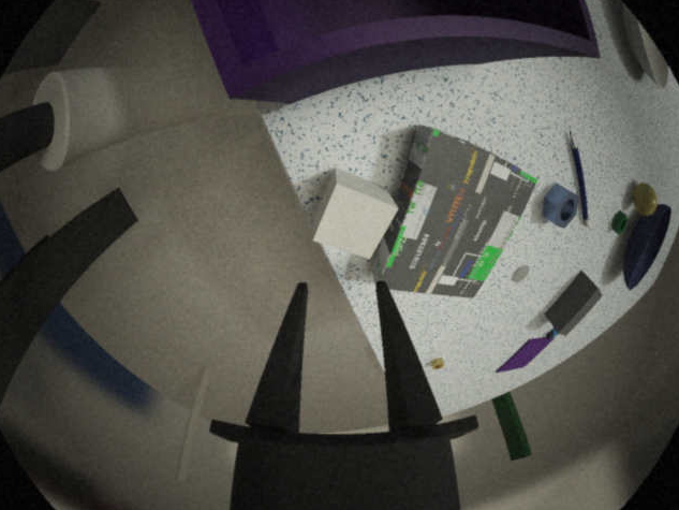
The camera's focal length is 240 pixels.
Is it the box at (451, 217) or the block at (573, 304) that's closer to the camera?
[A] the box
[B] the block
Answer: [A] the box
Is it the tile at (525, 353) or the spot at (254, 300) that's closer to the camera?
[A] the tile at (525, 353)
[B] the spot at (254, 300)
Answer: [A] the tile at (525, 353)
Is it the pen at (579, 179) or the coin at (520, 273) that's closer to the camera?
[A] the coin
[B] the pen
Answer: [B] the pen
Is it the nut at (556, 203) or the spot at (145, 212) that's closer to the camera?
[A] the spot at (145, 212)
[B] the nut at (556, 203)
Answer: [B] the nut at (556, 203)
